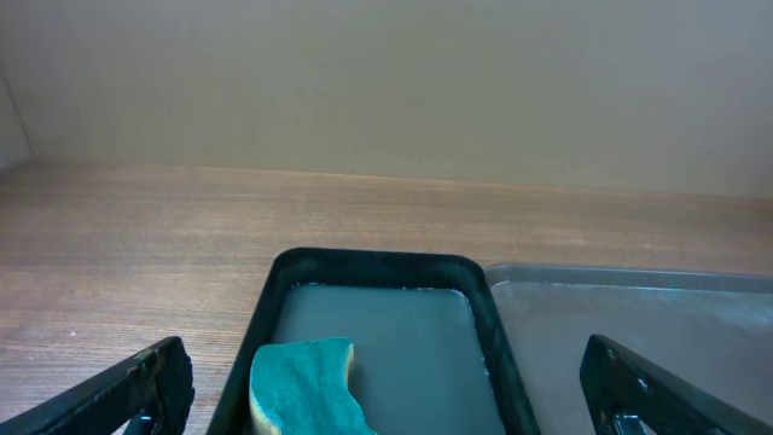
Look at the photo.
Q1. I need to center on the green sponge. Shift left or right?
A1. left

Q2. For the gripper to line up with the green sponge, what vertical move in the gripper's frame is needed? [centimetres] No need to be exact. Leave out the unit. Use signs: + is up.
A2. -13

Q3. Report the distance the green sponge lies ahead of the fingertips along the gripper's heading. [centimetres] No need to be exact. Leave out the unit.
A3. 9

